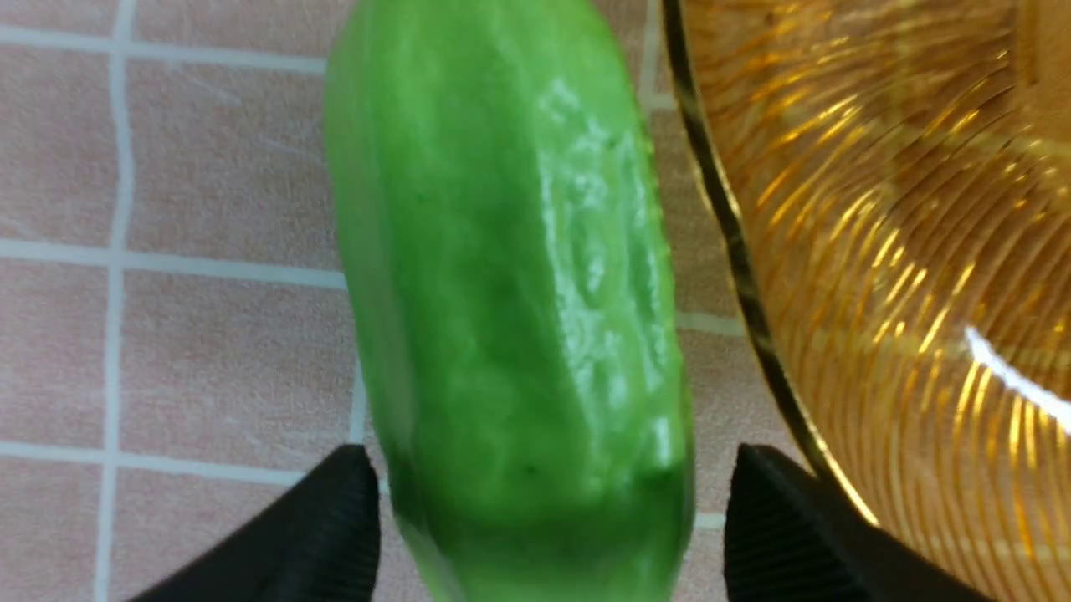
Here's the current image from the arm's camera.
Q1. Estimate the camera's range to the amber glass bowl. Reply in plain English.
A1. Its depth is about 14.5 cm.

